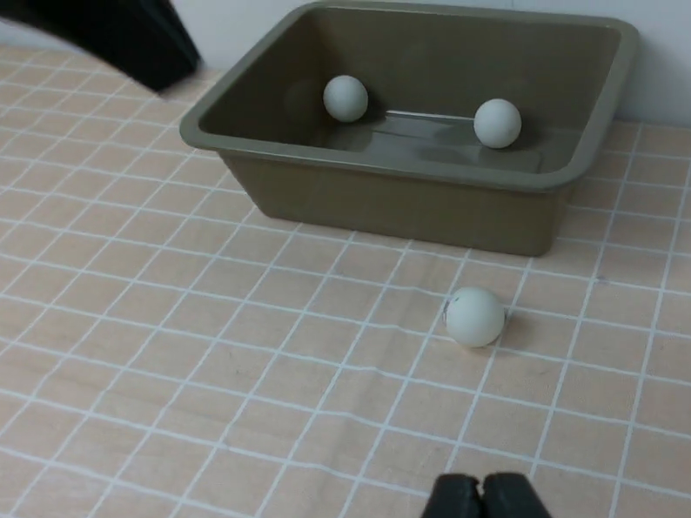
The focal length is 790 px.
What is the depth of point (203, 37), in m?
0.807
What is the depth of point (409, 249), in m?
0.603
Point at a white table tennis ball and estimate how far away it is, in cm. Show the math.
Position in the image: (475, 310)
Edge pixels: (447, 308), (502, 326)
Apparent span = √((502 − 447)² + (326 − 308)²) = 58 px
Actual span ≈ 3.8 cm
Depth = focal length × actual span / apparent span = 790 × 3.8 / 58 = 51.8 cm
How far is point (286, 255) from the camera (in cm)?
61.4
